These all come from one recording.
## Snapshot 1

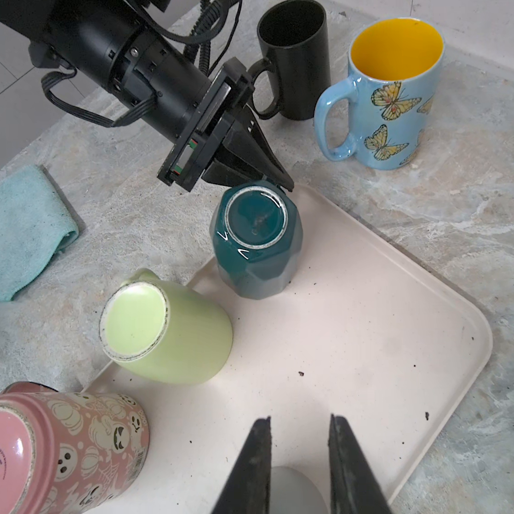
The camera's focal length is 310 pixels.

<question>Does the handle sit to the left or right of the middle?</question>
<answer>Right</answer>
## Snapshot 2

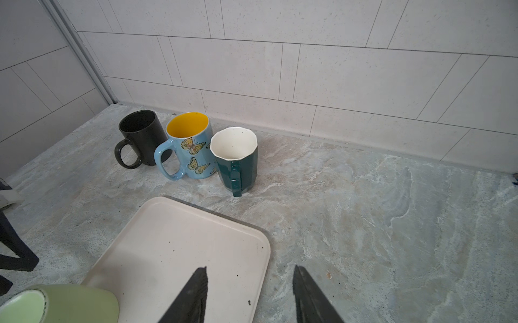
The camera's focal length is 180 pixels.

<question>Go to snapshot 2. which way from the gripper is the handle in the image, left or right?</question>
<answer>Left</answer>
